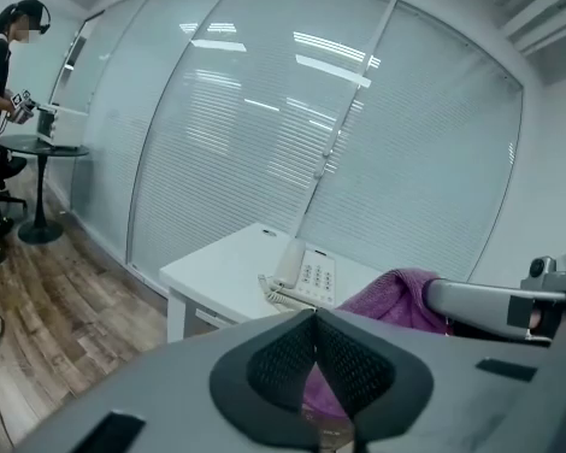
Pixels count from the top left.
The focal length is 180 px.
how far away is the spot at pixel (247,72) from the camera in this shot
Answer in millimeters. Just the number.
807
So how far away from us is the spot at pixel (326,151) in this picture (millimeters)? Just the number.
786
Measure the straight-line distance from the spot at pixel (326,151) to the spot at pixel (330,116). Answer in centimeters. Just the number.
18.1
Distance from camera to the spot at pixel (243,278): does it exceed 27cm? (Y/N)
Y
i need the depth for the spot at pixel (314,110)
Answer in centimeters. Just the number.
77.7
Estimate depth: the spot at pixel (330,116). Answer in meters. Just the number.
0.765
